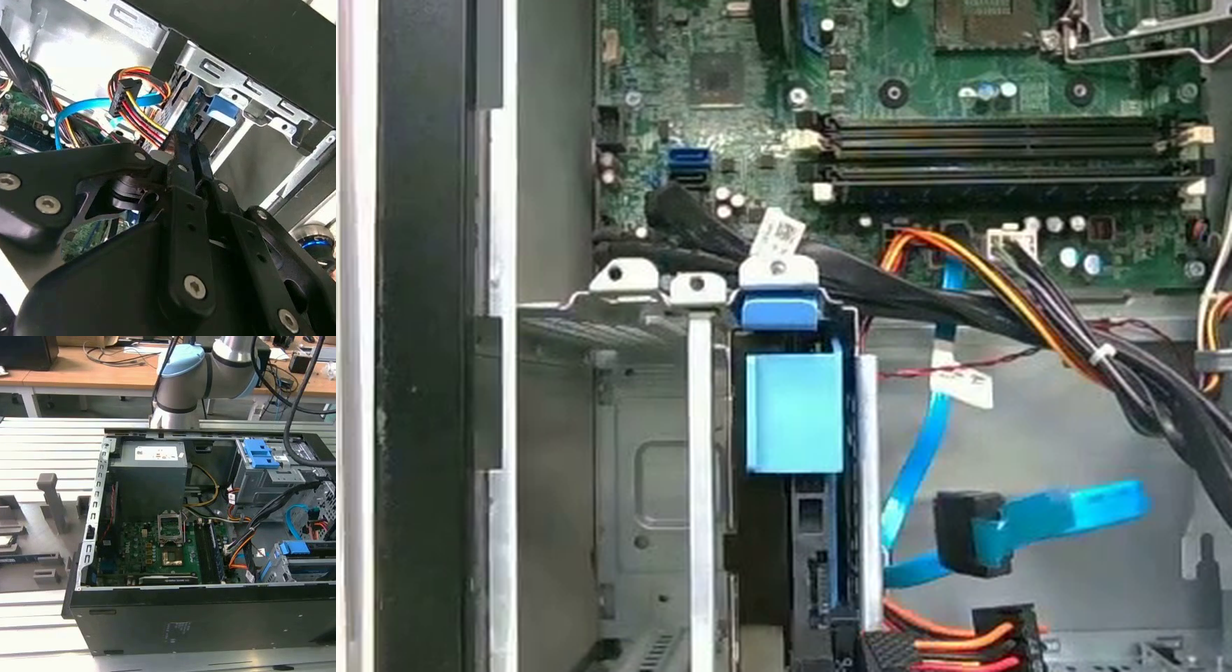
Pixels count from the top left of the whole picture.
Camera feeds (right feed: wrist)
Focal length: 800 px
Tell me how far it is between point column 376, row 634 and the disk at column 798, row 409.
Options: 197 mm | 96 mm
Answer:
96 mm
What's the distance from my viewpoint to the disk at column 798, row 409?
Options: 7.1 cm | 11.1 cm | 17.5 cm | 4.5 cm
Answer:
17.5 cm
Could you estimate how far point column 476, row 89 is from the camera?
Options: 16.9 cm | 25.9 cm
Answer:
16.9 cm
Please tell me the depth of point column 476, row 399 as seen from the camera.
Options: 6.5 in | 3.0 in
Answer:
6.5 in
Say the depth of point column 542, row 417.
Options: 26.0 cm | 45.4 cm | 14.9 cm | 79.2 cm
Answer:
26.0 cm
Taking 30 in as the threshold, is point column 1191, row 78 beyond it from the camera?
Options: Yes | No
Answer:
No
